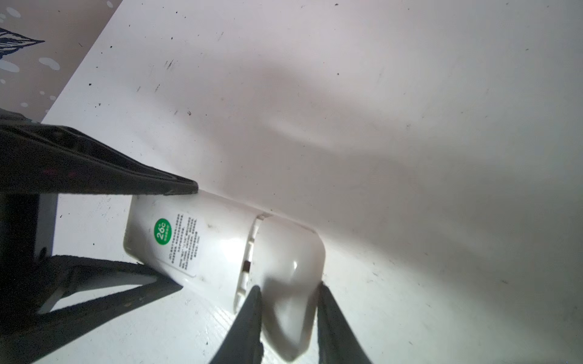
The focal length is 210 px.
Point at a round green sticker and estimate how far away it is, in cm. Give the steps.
Location: (162, 230)
Edges: (162, 218), (162, 244)
Apparent size = 244 − 218 = 26 px
Actual size ≈ 1.5 cm
Distance = focal length × actual size ÷ apparent size = 210 × 1.5 ÷ 26 = 12.1 cm
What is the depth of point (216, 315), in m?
0.190
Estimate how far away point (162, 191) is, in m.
0.111
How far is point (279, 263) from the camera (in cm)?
9.2
